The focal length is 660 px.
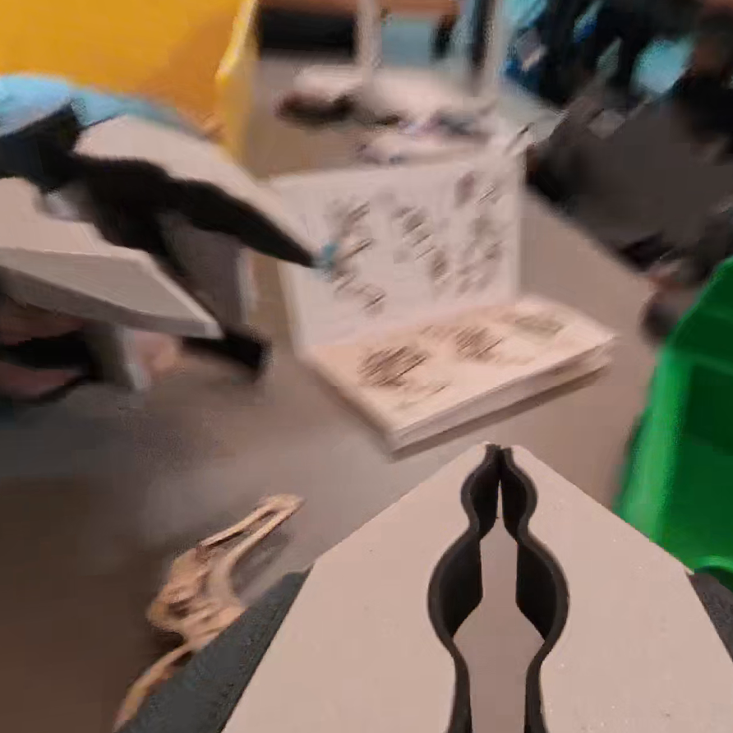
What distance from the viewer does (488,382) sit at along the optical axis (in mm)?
360

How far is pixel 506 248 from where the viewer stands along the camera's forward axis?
45.1 cm

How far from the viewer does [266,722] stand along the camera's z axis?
0.071 metres

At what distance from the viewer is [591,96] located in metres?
0.715

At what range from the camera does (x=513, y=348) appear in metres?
0.391

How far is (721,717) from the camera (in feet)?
0.199

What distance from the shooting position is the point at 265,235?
21.8 centimetres

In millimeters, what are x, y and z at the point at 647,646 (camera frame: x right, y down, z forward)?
(35, 35, 72)

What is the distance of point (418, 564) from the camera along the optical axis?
9.4 centimetres

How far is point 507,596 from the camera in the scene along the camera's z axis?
0.257 m
